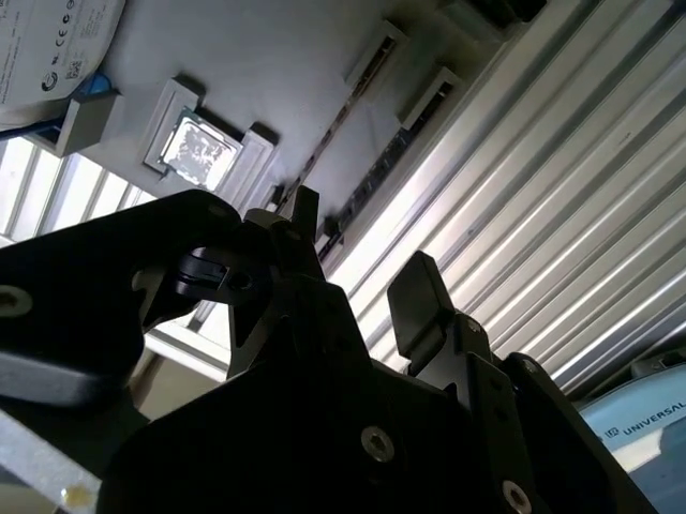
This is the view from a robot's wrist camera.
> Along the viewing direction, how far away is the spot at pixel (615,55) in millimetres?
227 millimeters.
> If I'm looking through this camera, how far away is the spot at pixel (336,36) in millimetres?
219 millimeters.
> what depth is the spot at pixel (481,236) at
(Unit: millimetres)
280 millimeters.
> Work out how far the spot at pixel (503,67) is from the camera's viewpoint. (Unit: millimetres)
231 millimeters.
